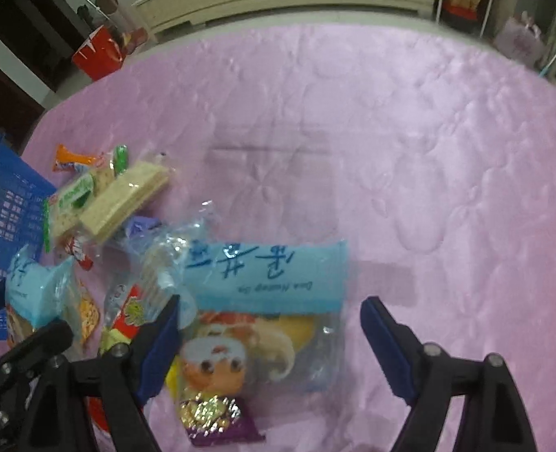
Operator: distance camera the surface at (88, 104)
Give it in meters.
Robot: Around 0.288 m.
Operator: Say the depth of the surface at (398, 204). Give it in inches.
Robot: Around 5.5 in.
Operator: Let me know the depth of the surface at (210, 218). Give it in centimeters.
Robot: Around 16.5 cm.
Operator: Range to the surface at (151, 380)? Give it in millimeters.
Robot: Around 63 mm.
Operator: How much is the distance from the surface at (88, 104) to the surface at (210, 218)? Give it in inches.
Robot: Around 14.1 in.
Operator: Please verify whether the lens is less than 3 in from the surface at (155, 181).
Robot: No.
